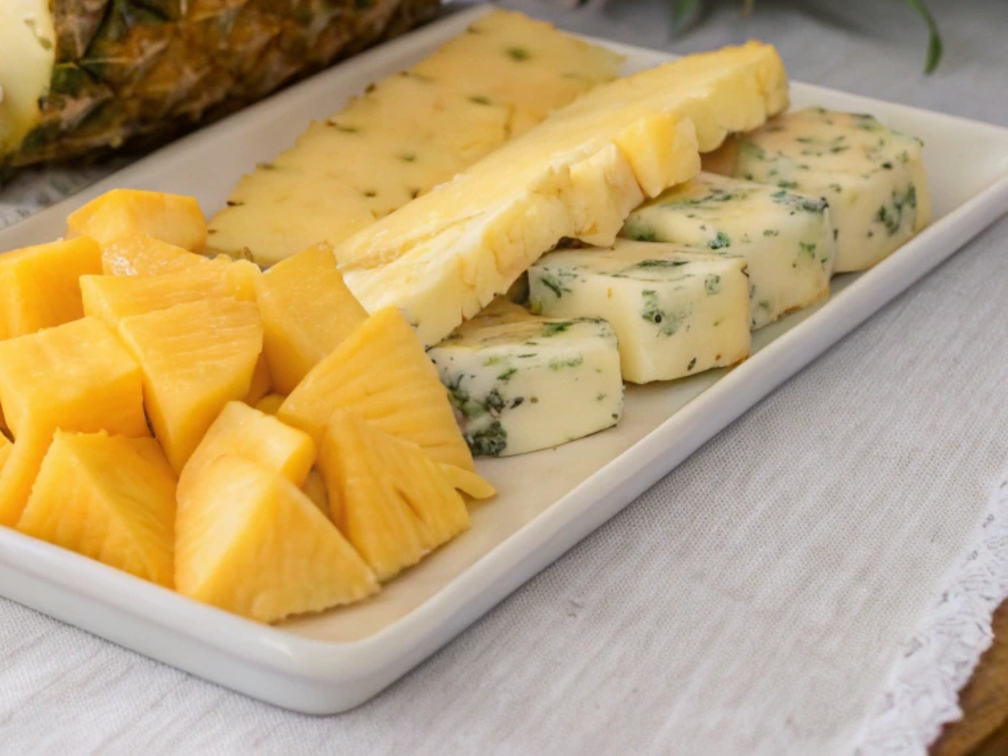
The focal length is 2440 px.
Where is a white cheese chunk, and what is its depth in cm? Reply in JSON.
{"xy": [651, 303], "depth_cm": 55.4}
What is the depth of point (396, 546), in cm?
50.3
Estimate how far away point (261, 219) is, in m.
0.625
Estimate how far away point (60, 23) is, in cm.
63.6
